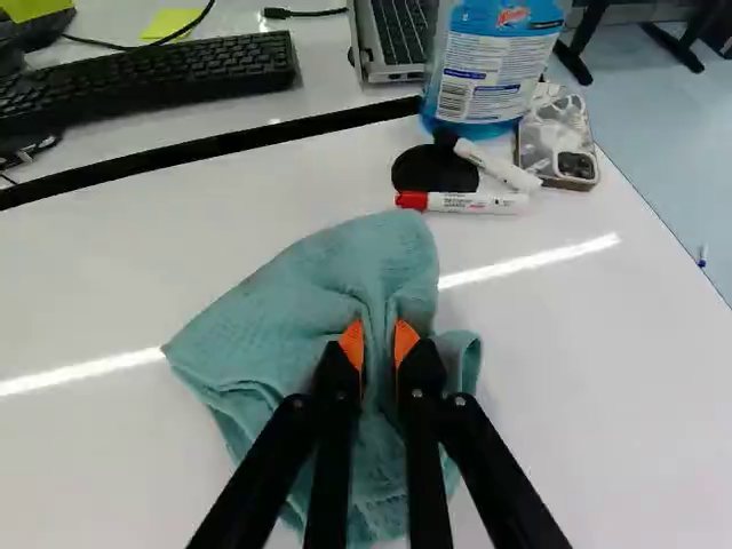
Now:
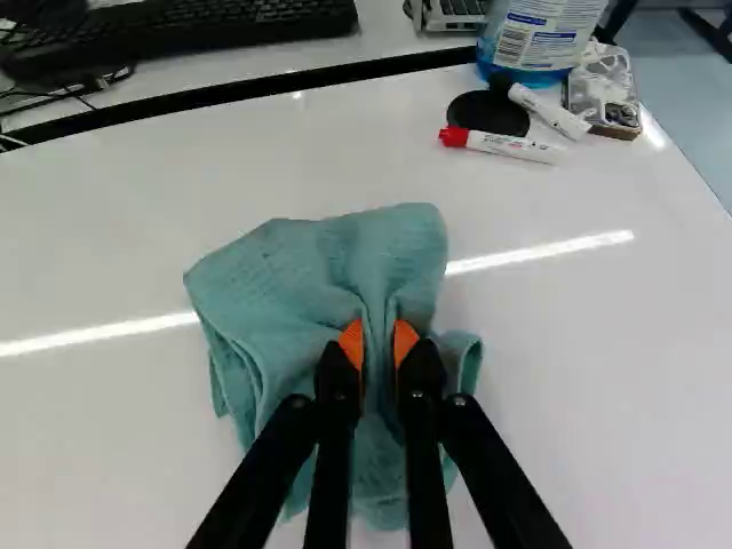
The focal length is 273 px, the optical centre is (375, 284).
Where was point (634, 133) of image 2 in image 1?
[589, 184]
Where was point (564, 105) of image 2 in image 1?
[514, 158]
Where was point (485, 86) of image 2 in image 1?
[430, 139]
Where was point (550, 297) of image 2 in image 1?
[505, 388]
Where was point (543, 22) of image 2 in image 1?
[483, 76]
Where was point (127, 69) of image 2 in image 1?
[52, 137]
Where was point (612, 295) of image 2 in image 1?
[573, 381]
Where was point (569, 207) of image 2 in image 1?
[522, 275]
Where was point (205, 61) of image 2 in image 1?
[135, 123]
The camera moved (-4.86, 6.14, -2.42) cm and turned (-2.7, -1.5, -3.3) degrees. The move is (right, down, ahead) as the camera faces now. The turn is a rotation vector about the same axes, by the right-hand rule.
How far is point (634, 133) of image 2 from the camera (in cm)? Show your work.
Same point in image 1: (589, 184)
Lens distortion: too large to triangulate
Estimated depth ≈ 27.8 cm
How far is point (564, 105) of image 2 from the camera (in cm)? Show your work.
Same point in image 1: (514, 158)
Lens distortion: small
Corrected for the turn = (514, 158) rotated by (2.7, 1.5, 3.3) degrees = (534, 149)
Disparity in y = 149 − 105 = 44 px
Pixels from centre = 149 − 284 = -135 px
Depth = (focal length × move down − pixels from centre × move ahead) ÷ disparity = (273 × 6.14 − (-135) × (-2.42)) ÷ 44 = (1676.22 − 326.7) ÷ 44 = 1349.52 ÷ 44 = 30.7 cm
